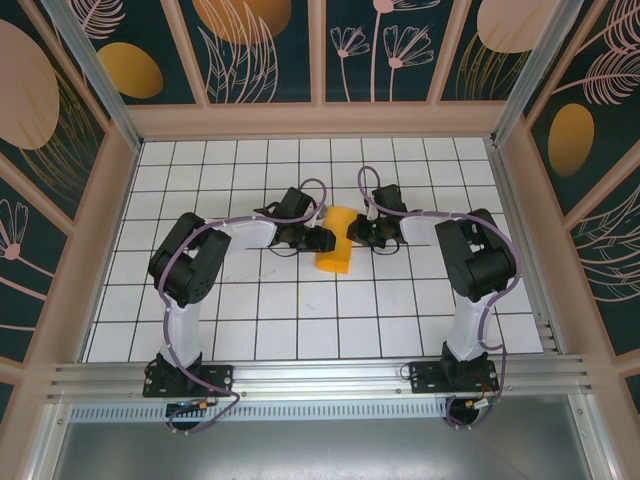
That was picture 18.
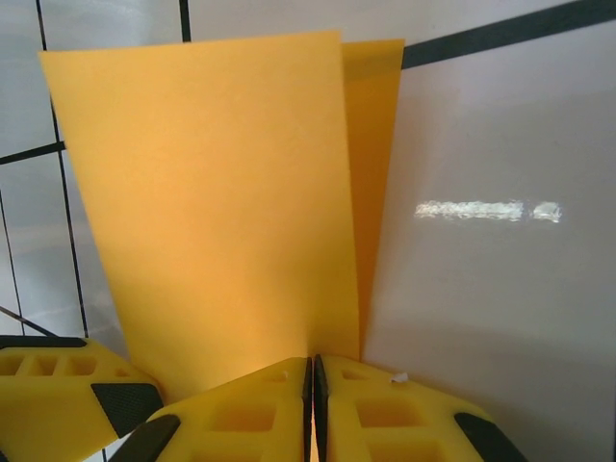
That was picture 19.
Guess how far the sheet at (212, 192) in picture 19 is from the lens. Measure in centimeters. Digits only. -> 9.8
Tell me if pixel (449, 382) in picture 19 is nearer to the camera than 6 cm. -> No.
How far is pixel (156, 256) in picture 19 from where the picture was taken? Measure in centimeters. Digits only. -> 12.0
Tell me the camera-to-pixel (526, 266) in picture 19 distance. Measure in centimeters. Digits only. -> 6.3
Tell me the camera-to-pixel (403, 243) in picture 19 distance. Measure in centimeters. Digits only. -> 7.6
